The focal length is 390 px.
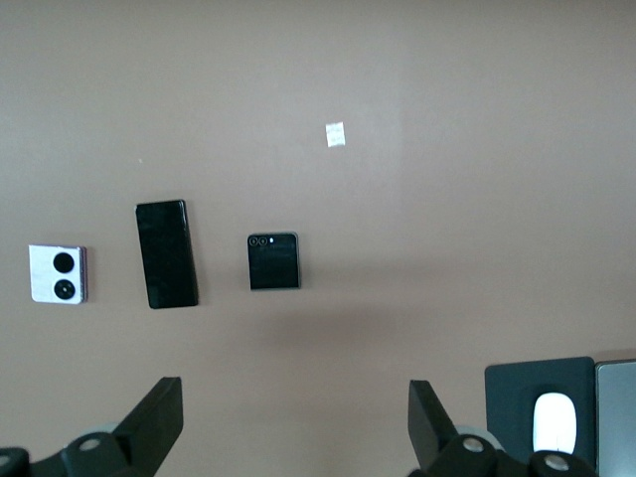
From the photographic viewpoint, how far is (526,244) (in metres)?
0.548

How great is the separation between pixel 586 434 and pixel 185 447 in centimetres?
62.1

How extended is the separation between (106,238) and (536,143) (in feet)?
2.061

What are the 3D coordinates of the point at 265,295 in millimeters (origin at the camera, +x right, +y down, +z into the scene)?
(-82, 78, 569)

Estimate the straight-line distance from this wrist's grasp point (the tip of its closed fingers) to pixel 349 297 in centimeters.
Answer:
40.5

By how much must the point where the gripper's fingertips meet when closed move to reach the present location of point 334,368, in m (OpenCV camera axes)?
(0.030, 0.127, 0.416)

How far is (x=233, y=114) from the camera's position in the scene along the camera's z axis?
0.534 m

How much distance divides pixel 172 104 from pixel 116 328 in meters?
0.343

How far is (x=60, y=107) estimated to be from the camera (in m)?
0.538

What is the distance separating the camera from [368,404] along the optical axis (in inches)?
23.08

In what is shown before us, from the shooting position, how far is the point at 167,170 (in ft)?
1.799

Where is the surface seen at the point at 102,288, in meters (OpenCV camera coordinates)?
(-0.329, 0.069, 0.576)

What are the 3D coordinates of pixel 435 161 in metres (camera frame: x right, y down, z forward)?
(0.160, -0.113, 0.535)

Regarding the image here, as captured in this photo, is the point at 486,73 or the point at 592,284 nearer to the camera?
the point at 486,73

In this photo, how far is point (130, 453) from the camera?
11.3 centimetres

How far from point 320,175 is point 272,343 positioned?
10.18 inches

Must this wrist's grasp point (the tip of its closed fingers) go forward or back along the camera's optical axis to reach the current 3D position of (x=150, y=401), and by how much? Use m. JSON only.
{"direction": "back", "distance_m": 0.035}

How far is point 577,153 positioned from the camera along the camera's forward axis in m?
0.527

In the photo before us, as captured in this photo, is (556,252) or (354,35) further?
(556,252)

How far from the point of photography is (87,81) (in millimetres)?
532

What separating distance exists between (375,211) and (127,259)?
0.371 metres

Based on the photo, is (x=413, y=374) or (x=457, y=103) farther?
(x=413, y=374)

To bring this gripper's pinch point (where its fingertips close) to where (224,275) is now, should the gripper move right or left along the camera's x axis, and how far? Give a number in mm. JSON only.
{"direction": "left", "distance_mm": 132}

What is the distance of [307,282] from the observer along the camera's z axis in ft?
1.851

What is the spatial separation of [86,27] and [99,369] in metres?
0.496
